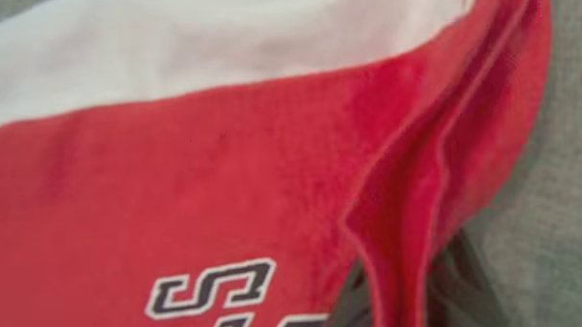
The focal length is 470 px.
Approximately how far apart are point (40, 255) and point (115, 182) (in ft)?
0.09

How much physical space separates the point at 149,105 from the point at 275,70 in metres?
0.04

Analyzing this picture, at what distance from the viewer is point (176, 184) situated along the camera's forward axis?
0.417 ft

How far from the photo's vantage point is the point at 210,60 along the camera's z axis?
134 millimetres

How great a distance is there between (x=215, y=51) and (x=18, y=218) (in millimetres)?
69

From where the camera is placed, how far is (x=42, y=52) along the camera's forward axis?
0.492ft

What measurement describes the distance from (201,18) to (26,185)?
6.7 centimetres

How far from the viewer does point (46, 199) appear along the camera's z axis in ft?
0.47

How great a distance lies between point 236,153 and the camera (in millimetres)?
123

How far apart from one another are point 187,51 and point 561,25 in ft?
0.32

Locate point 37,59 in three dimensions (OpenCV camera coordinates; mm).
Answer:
(-70, -29, 151)

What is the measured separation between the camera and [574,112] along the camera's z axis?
0.308 ft

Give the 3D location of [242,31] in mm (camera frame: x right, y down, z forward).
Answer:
(-12, -34, 128)

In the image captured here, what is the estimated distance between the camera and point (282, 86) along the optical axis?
0.13m

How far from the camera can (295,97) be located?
123 mm

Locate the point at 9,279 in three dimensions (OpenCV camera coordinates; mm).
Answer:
(-71, 30, 135)

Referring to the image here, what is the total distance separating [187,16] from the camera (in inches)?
5.28
